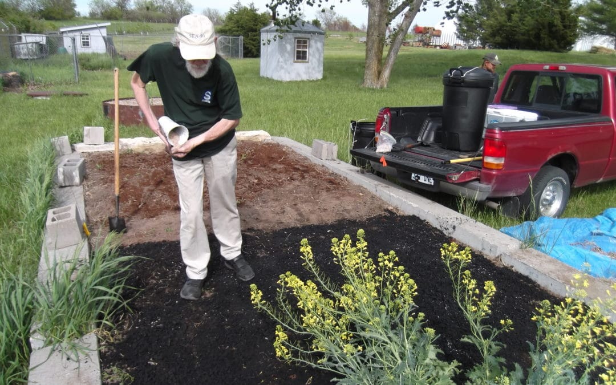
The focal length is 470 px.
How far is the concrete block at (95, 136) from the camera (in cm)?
723.2
